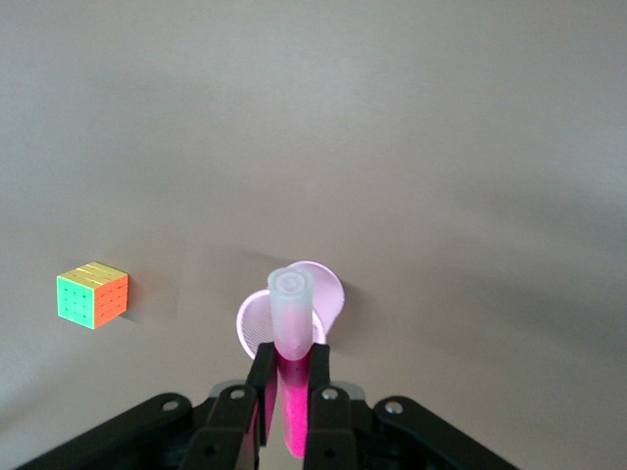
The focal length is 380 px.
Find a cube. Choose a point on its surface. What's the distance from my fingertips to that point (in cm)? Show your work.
Where the fingertips would meet: pixel (292, 382), depth ≈ 16.4 cm
Cube: pixel (93, 295), depth ≈ 47.3 cm
Forward = object depth − fingertip depth = 47.3 − 16.4 = 30.9 cm
Right of the fingertips ≈ -26.9 cm
Down from the fingertips ≈ 0.8 cm
Straight-line distance = √(forward² + right² + down²) = √(30.9² + (-26.9)² + 0.8²) = 41.0 cm
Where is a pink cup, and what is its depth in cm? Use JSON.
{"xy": [329, 285], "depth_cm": 41.9}
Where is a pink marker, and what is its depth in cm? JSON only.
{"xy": [291, 334], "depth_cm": 14.3}
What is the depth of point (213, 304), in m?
0.496
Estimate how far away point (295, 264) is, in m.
0.445
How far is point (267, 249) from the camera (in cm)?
45.2
